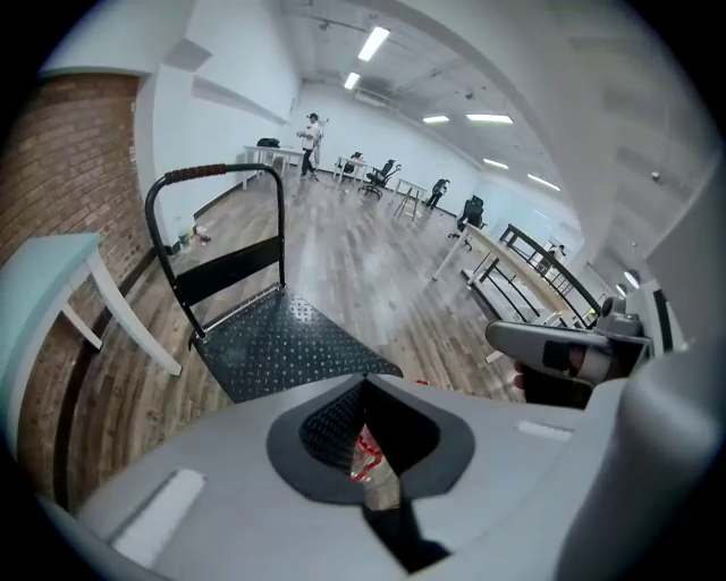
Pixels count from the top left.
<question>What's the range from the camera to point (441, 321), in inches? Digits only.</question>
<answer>56.5</answer>
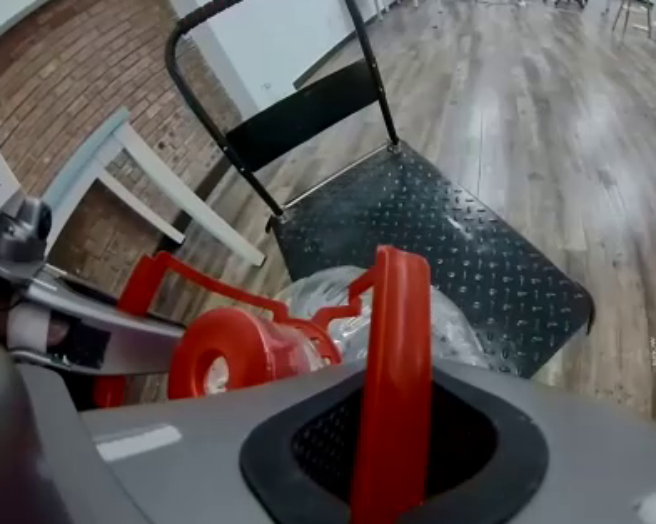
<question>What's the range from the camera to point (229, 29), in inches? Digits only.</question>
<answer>45.0</answer>
